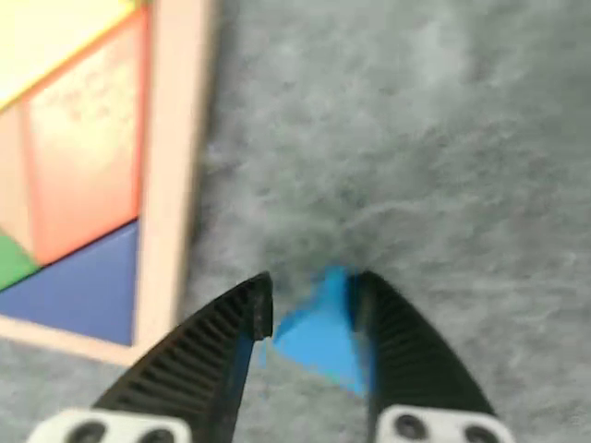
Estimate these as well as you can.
Query: Depth check: which is nearer the camera, the small light blue triangle at (x=319, y=335) or the spot at (x=353, y=397)? Answer in a sentence.
Result: Between the small light blue triangle at (x=319, y=335) and the spot at (x=353, y=397), the one more in the foreground is the small light blue triangle at (x=319, y=335).
Query: distance from camera to the spot at (x=86, y=245)? Answer in a sentence.
Result: The picture puts the spot at (x=86, y=245) at a depth of 10.9 cm.
Query: At what distance from the camera does the spot at (x=357, y=191) appear? Answer in a sentence.
Result: From where the picture was taken, the spot at (x=357, y=191) is about 10.5 cm away.
Query: From where this photo was taken, how far away is the spot at (x=309, y=430)? Answer in a sentence.
Result: In camera coordinates, the spot at (x=309, y=430) has a depth of 15.8 cm.
Query: The spot at (x=435, y=43) is how far from the camera? Answer in a sentence.
Result: In this image, the depth of the spot at (x=435, y=43) is roughly 8.6 cm.
Query: How far into the scene is the spot at (x=563, y=334), counting from the camera? Answer in a sentence.
Result: Seen from the camera, the spot at (x=563, y=334) lies at a depth of 12.3 cm.
Query: What distance is the spot at (x=431, y=205) from the camera at? Answer in a sentence.
Result: The z-distance from the camera to the spot at (x=431, y=205) is 10.5 cm.
